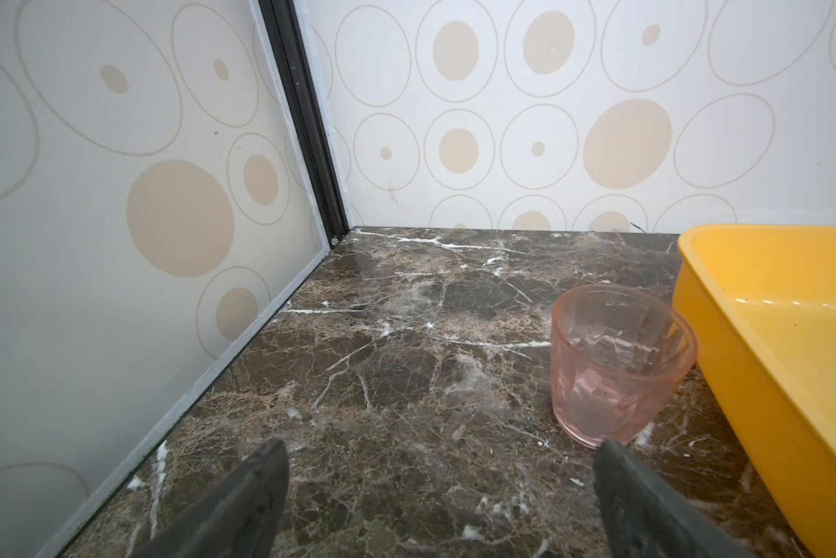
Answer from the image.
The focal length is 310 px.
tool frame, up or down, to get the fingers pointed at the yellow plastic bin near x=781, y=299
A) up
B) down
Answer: B
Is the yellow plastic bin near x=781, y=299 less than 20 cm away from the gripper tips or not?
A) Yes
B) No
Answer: B
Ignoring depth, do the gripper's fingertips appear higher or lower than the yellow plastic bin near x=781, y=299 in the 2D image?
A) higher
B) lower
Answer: B
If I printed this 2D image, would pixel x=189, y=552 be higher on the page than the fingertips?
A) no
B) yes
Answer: A
